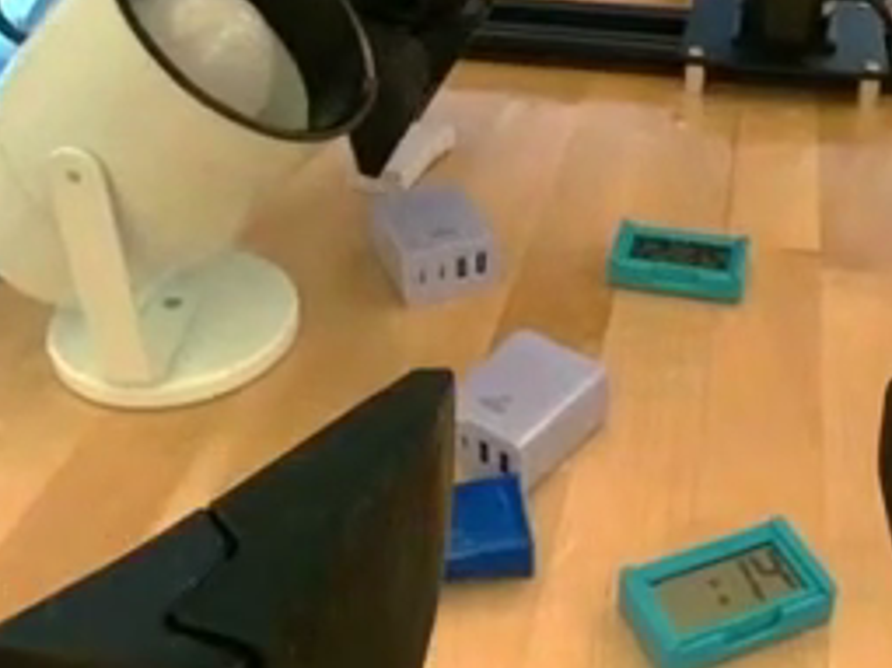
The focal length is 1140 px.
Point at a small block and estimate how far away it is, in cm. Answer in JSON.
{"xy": [491, 540], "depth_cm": 37.5}
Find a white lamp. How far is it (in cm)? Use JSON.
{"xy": [187, 75], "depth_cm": 40.0}
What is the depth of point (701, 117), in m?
0.68
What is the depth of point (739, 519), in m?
0.40
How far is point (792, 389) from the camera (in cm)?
46.6
